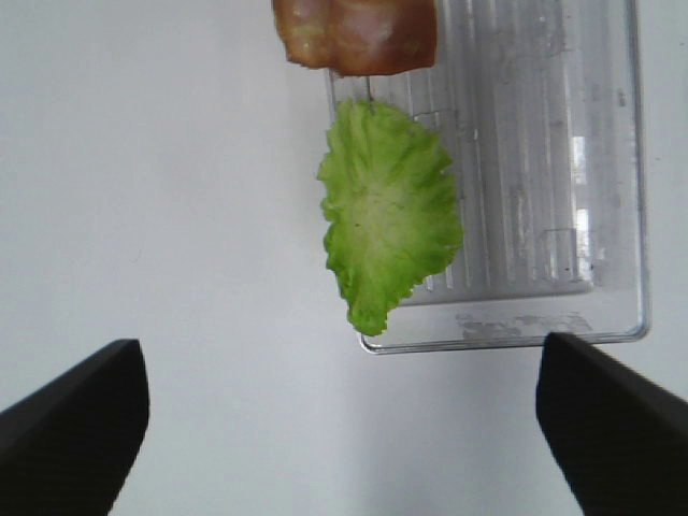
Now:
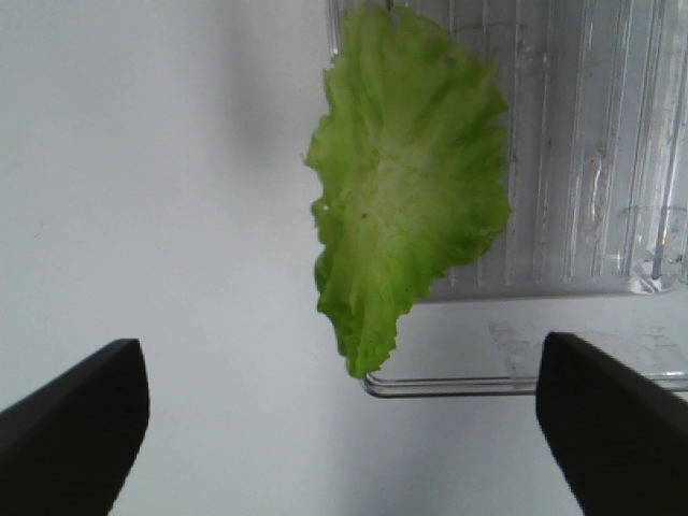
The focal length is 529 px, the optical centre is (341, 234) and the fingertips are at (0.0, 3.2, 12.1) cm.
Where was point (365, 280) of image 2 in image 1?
[360, 267]
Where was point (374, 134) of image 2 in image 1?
[363, 176]
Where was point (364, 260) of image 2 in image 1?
[359, 253]
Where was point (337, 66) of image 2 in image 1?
[333, 128]
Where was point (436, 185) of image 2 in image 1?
[409, 214]
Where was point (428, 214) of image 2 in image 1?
[405, 235]
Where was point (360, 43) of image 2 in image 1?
[349, 118]
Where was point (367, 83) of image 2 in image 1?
[356, 143]
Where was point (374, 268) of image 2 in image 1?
[367, 264]
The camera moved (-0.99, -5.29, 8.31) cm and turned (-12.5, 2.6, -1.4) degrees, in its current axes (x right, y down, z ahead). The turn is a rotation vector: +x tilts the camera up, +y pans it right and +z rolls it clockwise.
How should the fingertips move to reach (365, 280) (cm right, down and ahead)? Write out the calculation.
Same point in image 1: (360, 267)
Lens distortion: small
With the camera's turn undone = (360, 267) rotated by (12.5, -2.6, 1.4) degrees = (337, 151)
Disparity in y = 151 - 280 = -129 px
Pixels from centre = 151 - 234 = -83 px
Depth = (focal length × move down - pixels from centre × move ahead) / disparity = (529 × (-5.29) - (-83) × 8.31) / (-129) = (-2798.41 - (-689.73)) / (-129) = -2108.68 / (-129) = 16.3 cm
Right of the camera = (x - centre x) × depth / focal length = (365 - 341) × 16.3 / 529 = 0.7 cm
Down from the camera = (y - centre y) × depth / focal length = (280 - 234) × 16.3 / 529 = 1.4 cm
Offset = (right, down, depth) - fingertips = (0.7, 1.4, 16.3) - (0.0, 3.2, 12.1) = (0.7, -1.8, 4.2) cm
Between the fingers? no
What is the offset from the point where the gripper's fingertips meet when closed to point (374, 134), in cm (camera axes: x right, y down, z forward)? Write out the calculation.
Same point in image 1: (363, 176)
Lens distortion: small
With the camera's turn undone = (363, 176) rotated by (12.5, -2.6, 1.4) degrees = (342, 55)
Disparity in y = 55 - 134 = -79 px
Pixels from centre = 55 - 234 = -179 px
Depth = (focal length × move down - pixels from centre × move ahead) / disparity = (529 × (-5.29) - (-179) × 8.31) / (-79) = (-2798.41 - (-1487.49)) / (-79) = -1310.92 / (-79) = 16.6 cm
Right of the camera = (x - centre x) × depth / focal length = (374 - 341) × 16.6 / 529 = 1.0 cm
Down from the camera = (y - centre y) × depth / focal length = (134 - 234) × 16.6 / 529 = -3.1 cm
Offset = (right, down, depth) - fingertips = (1.0, -3.1, 16.6) - (0.0, 3.2, 12.1) = (1.0, -6.3, 4.5) cm
Between the fingers? no
